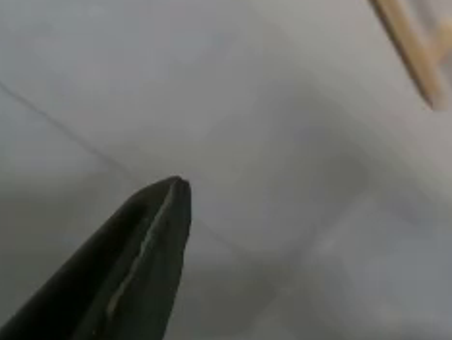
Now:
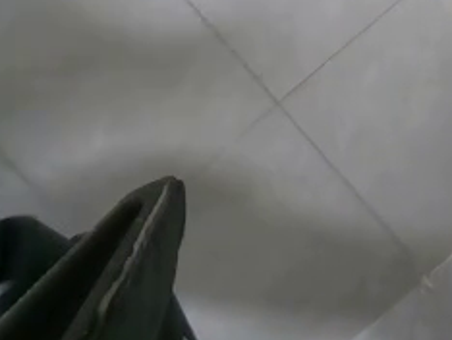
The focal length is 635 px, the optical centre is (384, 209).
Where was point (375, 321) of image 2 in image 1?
[242, 336]
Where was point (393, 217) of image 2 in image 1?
[242, 243]
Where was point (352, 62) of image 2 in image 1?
[180, 120]
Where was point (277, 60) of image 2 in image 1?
[109, 129]
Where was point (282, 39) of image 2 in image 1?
[112, 111]
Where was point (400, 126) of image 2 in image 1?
[234, 165]
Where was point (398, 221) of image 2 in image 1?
[248, 245]
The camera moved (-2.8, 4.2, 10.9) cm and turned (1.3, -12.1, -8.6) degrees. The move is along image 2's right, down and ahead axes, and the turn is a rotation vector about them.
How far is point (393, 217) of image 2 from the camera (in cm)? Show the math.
Match in image 1: (242, 243)
Lens distortion: small
Without the rotation = (242, 243) rotated by (-1.3, 12.1, 8.6) degrees = (373, 245)
Shift in y = 245 - 217 = 28 px
Pixels from centre = 245 - 209 = 36 px
Depth = (focal length · move down - pixels from centre · move ahead) / shift = (635 · 4.2 - 36 · 10.9) / 28 = (2667 - 392.4) / 28 = 2274.6 / 28 = 81.2 cm
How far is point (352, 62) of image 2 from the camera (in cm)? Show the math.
Match in image 1: (180, 120)
Lens distortion: small
Without the rotation = (180, 120) rotated by (-1.3, 12.1, 8.6) degrees = (334, 120)
Shift in y = 120 - 62 = 58 px
Pixels from centre = 120 - 209 = -89 px
Depth = (focal length · move down - pixels from centre · move ahead) / shift = (635 · 4.2 - (-89) · 10.9) / 58 = (2667 - (-970.1)) / 58 = 3637.1 / 58 = 62.7 cm
